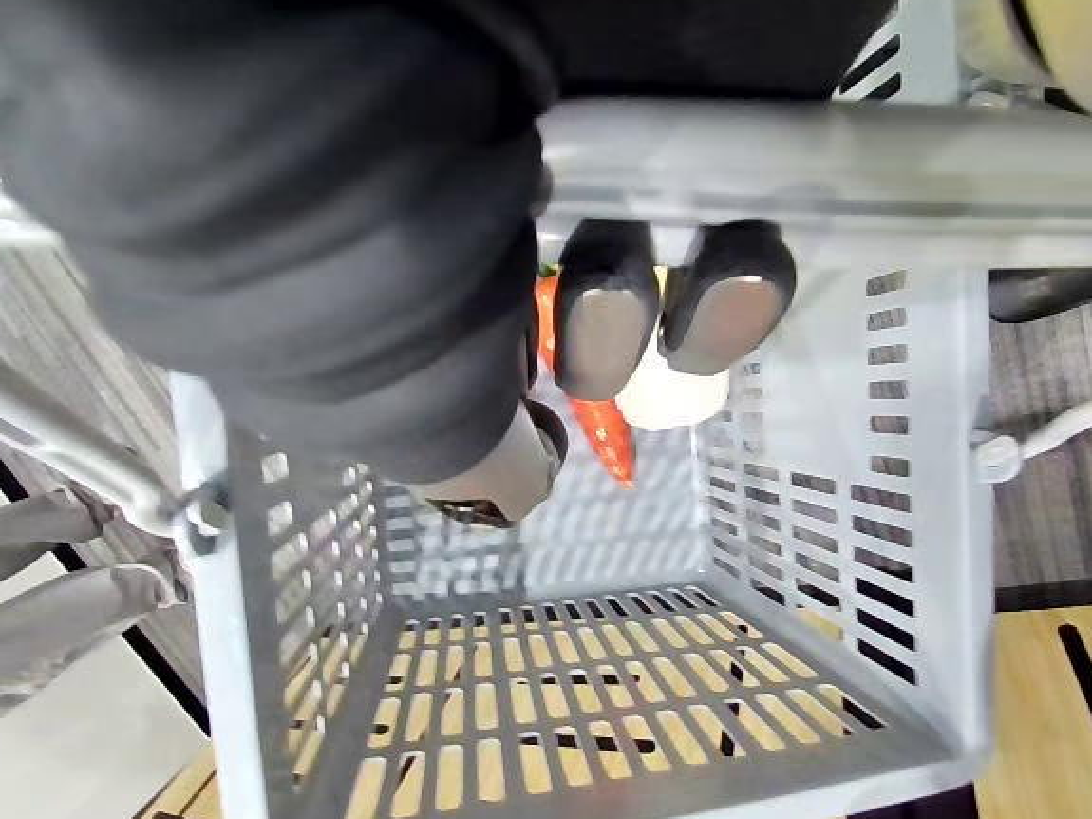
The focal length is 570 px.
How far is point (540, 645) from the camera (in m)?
0.32
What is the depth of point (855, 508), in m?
0.26
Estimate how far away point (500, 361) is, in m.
0.07
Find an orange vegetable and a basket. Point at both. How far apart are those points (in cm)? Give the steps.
Orange vegetable: pixel (606, 432), depth ≈ 34.9 cm
Basket: pixel (726, 650), depth ≈ 30.3 cm
Difference across the image ≈ 12.7 cm
Depth difference = 34.9 − 30.3 = 4.6 cm
Straight-line distance = √(difference across the image² + depth difference²) = √(12.7² + 4.6²) = 13.5 cm
